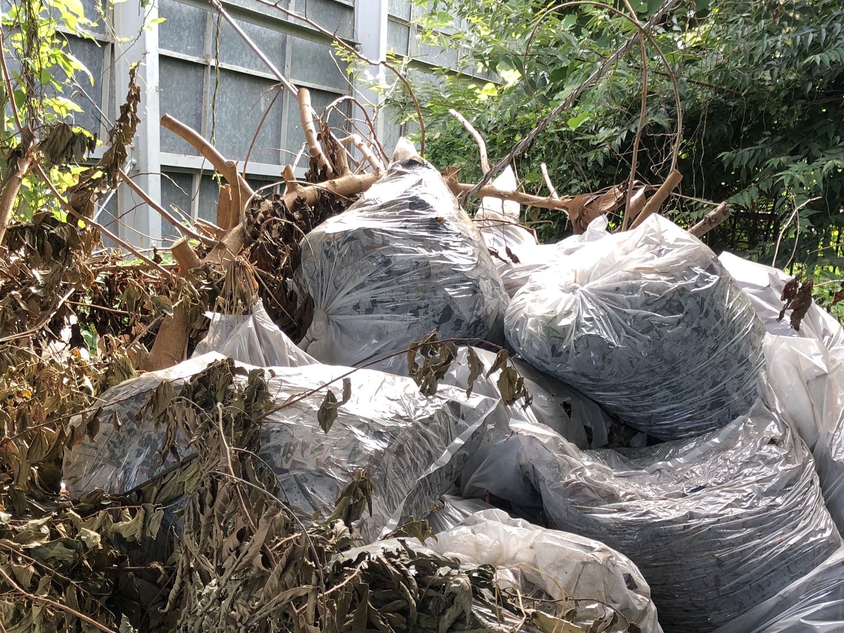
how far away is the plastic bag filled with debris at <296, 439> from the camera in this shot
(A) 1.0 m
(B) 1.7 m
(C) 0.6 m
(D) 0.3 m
B
